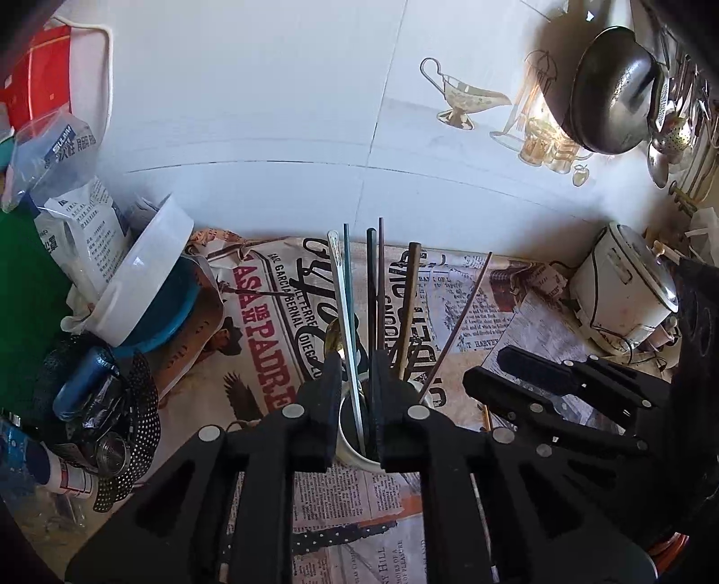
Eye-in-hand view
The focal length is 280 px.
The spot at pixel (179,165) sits 272 mm from the camera.
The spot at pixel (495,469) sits 53 mm from the camera.
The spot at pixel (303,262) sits 412 mm from the camera.
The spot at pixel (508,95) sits 251 mm from the camera.
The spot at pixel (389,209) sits 382 mm from the camera.
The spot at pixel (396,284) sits 441 mm from the camera.
